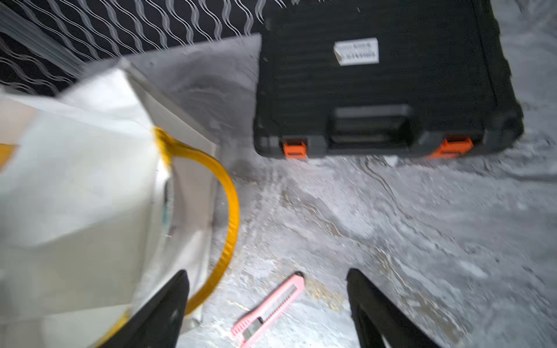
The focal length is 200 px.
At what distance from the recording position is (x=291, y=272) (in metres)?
0.33

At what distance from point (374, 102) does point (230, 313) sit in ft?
1.32

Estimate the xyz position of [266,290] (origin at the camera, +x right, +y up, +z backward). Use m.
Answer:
(-0.007, -0.190, -0.333)

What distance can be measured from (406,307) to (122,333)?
36.4 centimetres

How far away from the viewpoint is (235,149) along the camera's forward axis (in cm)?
41.4

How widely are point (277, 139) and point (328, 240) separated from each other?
0.18 meters

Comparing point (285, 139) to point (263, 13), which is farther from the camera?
point (263, 13)

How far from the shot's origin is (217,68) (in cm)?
48.7

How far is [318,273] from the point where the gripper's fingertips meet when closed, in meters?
0.26

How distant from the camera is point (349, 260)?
318 millimetres

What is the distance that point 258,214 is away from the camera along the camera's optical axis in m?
0.37

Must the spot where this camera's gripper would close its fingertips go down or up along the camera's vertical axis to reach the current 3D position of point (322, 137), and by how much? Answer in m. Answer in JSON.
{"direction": "up", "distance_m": 0.098}

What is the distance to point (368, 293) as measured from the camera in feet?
0.25

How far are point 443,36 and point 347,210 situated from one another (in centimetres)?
29.8

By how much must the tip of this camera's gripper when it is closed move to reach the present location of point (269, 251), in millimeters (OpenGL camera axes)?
(-3, -84, -253)

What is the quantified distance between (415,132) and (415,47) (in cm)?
13.8

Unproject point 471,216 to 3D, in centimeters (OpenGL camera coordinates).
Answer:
(31.1, -6.6, -30.1)

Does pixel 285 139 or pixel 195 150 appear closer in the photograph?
pixel 195 150

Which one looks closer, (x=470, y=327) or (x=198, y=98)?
(x=470, y=327)

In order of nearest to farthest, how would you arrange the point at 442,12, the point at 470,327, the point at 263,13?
the point at 470,327 < the point at 442,12 < the point at 263,13

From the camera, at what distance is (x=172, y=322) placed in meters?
0.08

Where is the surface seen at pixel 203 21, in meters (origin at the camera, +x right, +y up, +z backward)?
(-0.169, 0.350, -0.490)

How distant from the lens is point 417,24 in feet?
1.06

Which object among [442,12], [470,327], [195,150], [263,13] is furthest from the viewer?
[263,13]

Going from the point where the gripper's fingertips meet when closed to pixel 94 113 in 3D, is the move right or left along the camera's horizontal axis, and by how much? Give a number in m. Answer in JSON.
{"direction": "left", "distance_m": 0.192}

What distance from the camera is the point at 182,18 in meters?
0.49

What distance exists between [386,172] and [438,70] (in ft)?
0.53
